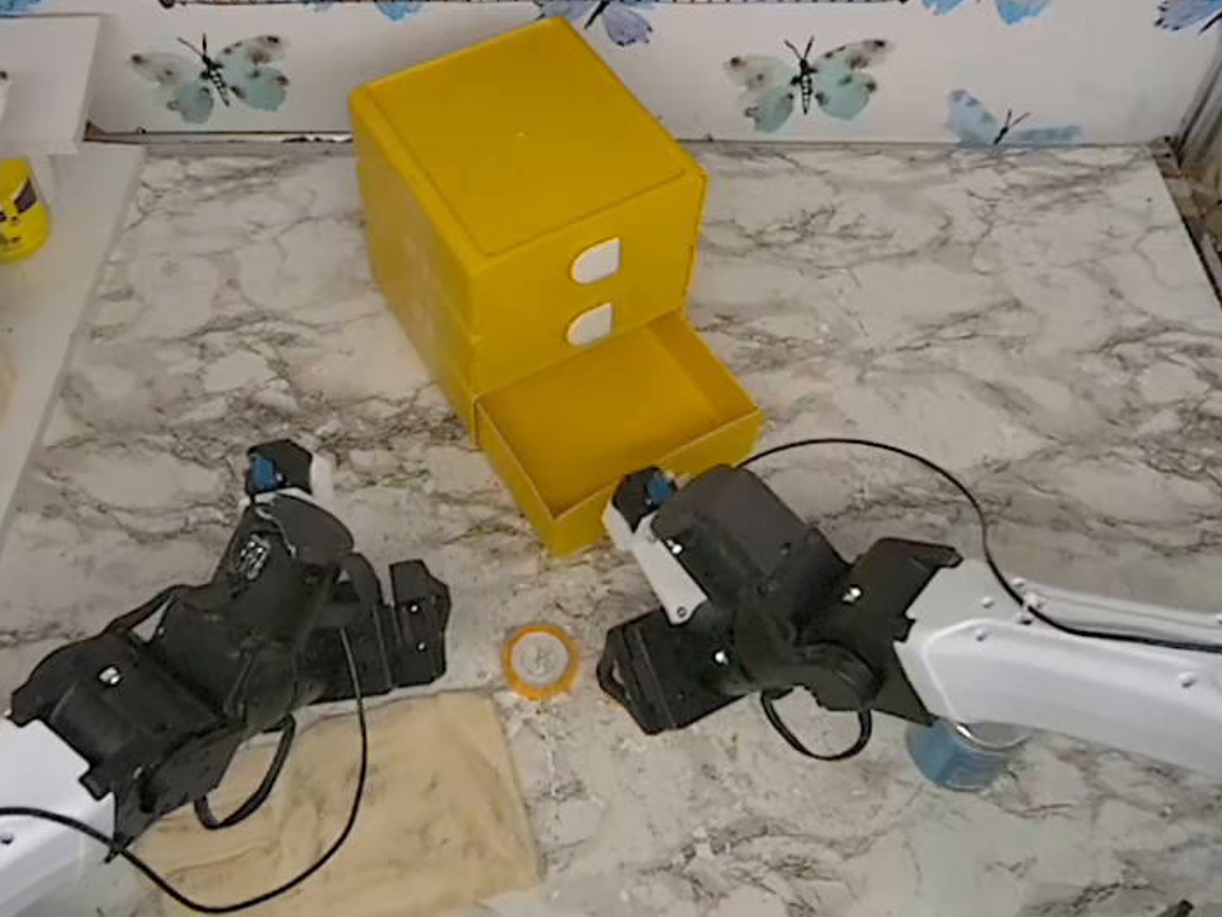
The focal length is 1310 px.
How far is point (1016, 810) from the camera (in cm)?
85.8
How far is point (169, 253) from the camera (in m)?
1.16
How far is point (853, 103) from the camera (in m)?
1.24
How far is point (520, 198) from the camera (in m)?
0.90
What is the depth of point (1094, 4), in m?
1.16
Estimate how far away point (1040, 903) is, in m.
0.82
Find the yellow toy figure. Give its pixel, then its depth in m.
(23, 222), 1.100 m
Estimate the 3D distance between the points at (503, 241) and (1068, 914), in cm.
55.5
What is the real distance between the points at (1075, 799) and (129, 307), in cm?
81.2
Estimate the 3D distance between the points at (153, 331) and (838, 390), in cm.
57.3
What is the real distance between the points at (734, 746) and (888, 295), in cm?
42.3
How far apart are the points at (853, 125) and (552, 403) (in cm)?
45.5
